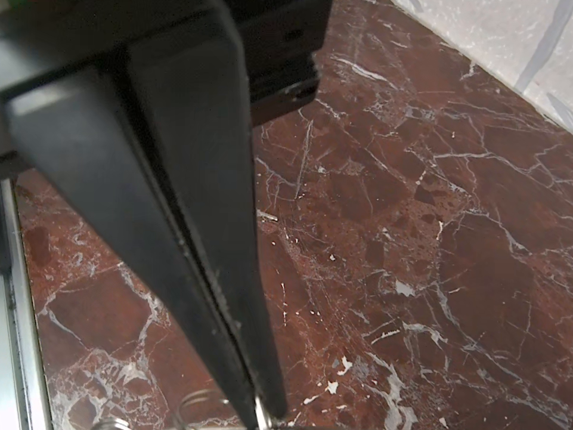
Measured from the camera, the closer of the table at [517, 291] and the spot at pixel [11, 429] is the spot at pixel [11, 429].
Of the spot at pixel [464, 95] and the spot at pixel [149, 3], the more distant from the viewpoint is the spot at pixel [464, 95].
The camera is separated from the spot at pixel [363, 227] by 46.2 centimetres.
distance from the spot at pixel [363, 227] to the spot at pixel [11, 429] is roughly 37.2 centimetres
The Euclidean distance from the table at [517, 291] to the spot at pixel [380, 173] measures 19.4 centimetres.
By my estimate, the spot at pixel [520, 20] is 64.3 centimetres from the camera.
Along the camera's viewing axis, the spot at pixel [380, 173] is 51.5 centimetres out.
The z-distance from the camera to the spot at pixel [64, 389] is 33.4 centimetres.
